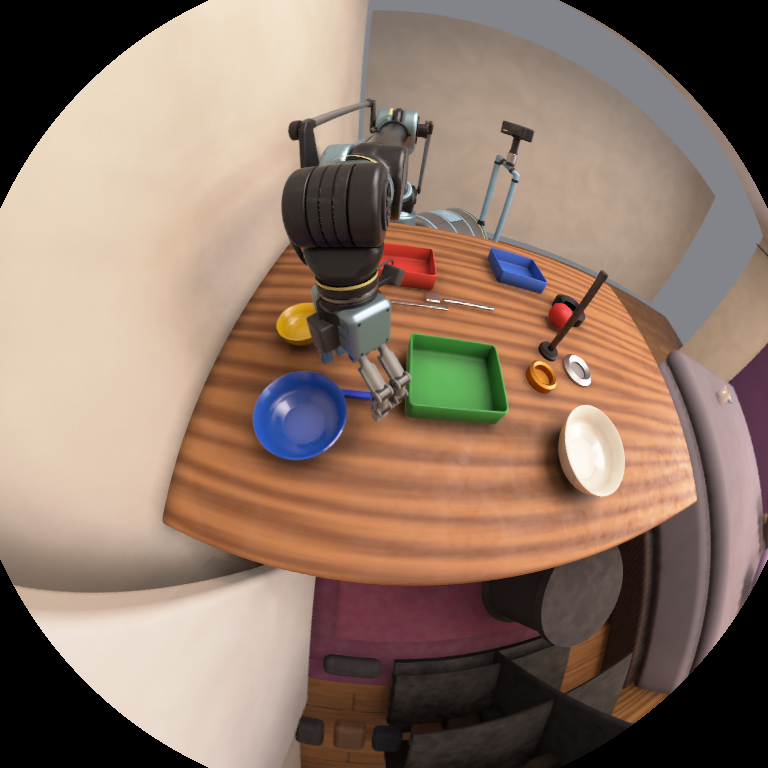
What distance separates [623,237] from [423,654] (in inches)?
191.37

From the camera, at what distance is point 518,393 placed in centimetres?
43.1

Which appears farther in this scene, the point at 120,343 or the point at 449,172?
the point at 449,172

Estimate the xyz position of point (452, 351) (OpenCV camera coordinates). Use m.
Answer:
(0.126, -0.060, 0.453)

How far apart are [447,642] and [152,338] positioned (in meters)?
1.366

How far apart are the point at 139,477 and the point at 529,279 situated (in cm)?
94.3

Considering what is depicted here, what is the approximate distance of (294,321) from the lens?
18.54 inches

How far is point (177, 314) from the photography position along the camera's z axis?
0.968 feet

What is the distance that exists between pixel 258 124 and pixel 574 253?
398.5 centimetres

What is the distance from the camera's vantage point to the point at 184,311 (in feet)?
1.019

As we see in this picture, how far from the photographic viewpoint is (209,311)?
379mm

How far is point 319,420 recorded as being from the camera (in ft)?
1.217

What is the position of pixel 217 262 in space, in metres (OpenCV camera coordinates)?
(-0.311, -0.227, 0.367)

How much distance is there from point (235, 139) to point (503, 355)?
2.303 ft

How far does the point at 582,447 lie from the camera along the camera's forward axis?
0.369m

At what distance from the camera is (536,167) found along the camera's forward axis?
1.771 metres

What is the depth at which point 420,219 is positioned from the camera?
104.3cm

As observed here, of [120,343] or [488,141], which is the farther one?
[488,141]

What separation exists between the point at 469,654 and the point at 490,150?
3.961 meters

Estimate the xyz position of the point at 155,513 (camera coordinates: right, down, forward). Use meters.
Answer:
(-0.355, 0.201, 0.243)

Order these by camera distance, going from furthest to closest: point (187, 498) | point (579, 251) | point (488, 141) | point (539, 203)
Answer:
1. point (579, 251)
2. point (539, 203)
3. point (488, 141)
4. point (187, 498)

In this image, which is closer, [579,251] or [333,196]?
[333,196]

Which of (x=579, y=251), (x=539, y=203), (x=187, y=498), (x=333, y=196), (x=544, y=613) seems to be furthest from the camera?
(x=579, y=251)
